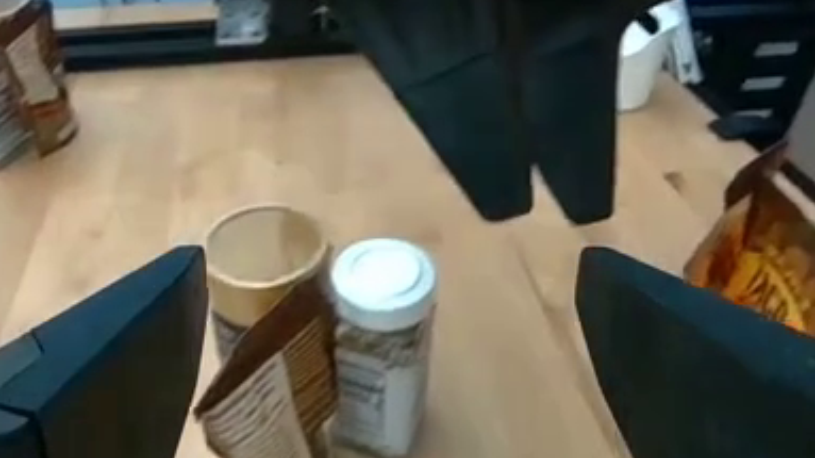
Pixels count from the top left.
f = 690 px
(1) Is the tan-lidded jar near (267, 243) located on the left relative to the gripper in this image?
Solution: yes
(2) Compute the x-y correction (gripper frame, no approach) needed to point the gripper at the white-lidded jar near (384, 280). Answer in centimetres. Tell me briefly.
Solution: Move 1.1 cm right and 8.9 cm down.
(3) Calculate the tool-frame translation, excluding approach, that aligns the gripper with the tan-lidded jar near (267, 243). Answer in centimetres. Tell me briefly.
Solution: Go 4.0 cm left and 8.6 cm down.
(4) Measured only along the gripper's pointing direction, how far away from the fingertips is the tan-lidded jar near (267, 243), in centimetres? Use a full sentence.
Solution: Depth-wise, along the approach, the tan-lidded jar near (267, 243) lies in front of the fingers by 18.9 cm.
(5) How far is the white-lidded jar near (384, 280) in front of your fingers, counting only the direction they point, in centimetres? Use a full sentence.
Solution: Along the tool axis, the white-lidded jar near (384, 280) sits beyond the tool tip by 16.1 cm.
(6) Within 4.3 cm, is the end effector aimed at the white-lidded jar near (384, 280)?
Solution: no
